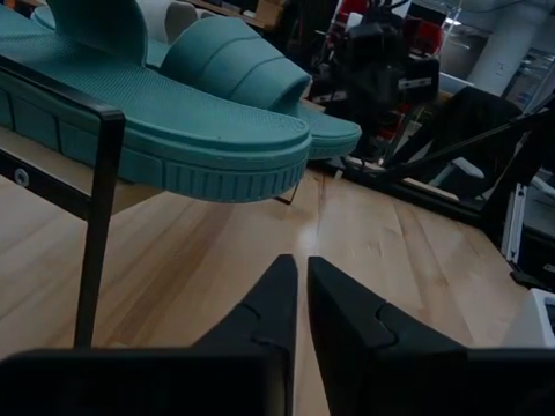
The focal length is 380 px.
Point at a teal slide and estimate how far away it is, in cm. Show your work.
Location: (220, 59)
Edge pixels: (181, 35), (359, 136)
Span in the image = √((359 - 181)² + (136 - 35)²) = 205 px
Physical span ≈ 14.4 cm
Distance from the camera = focal length · physical span / span in the image = 380 · 14.4 / 205 = 26.7 cm
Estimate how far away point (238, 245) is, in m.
0.424
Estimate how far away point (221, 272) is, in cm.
37.3
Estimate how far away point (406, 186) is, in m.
0.772
